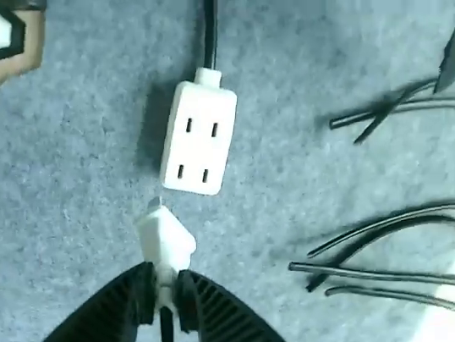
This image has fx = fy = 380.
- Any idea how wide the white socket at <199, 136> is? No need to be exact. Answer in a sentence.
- The width across the white socket at <199, 136> works out to 3 cm.
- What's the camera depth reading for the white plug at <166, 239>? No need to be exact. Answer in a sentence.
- The estimated depth of the white plug at <166, 239> from the camera is 14 cm.
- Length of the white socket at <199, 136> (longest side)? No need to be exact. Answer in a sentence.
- Lengthwise, the white socket at <199, 136> comes in at around 6 cm.
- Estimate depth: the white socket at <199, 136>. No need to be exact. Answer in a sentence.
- The picture puts the white socket at <199, 136> at a depth of 17 cm.
